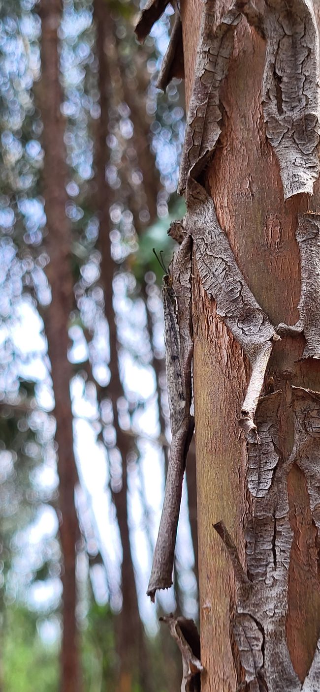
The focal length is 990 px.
What depth would a depth sensor at the camera report for the grey bark patch at (x=228, y=294), in cm? Leave out the unit.
26.4
The spot at pixel (x=177, y=451) further away than the spot at pixel (x=295, y=477)?
yes
Depth reading at the curled bark flake at (x=177, y=410), in cm? Leave out the unit.
29.5
At what distance from the camera does the spot at pixel (x=215, y=586) appear, in cm? Leave out the unit.
25.8
What's the distance to the spot at pixel (x=303, y=16) from the camera position, in cm? Leave out the unit.
26.6
Find the real distance, not the image one, between the curled bark flake at (x=177, y=410) and the grey bark patch at (x=228, y=294). (in cm) Leave out the unit.
4.7
What is the Euclidean distance between the spot at pixel (x=295, y=477) and the spot at pixel (x=177, y=451), in cm? Leave out the unit.
5.1
